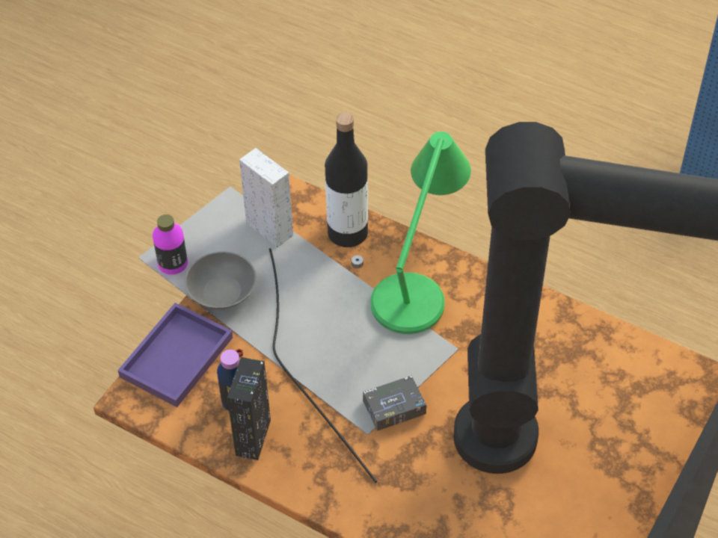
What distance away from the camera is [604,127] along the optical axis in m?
3.90

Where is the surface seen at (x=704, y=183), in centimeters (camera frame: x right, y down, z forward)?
(45.8, -11.4, 191.4)

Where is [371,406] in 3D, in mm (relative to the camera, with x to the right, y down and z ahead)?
(21, 230, 2421)

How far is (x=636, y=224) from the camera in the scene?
191.4 centimetres

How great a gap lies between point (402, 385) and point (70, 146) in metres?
1.75

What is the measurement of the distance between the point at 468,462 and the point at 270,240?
591 millimetres

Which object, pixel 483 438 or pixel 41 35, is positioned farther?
pixel 41 35

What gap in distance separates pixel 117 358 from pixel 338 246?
970mm

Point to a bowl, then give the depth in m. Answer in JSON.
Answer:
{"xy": [221, 280], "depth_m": 2.624}

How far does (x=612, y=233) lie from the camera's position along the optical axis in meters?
3.67

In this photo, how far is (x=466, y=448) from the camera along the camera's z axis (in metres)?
2.36

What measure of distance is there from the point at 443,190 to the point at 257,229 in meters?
0.36

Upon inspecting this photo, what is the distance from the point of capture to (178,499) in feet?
10.51

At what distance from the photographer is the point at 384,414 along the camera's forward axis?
7.908 ft

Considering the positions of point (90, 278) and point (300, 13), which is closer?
point (90, 278)

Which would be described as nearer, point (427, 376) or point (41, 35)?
point (427, 376)

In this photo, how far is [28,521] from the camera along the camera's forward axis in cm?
317.5

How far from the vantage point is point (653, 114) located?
393.0 centimetres
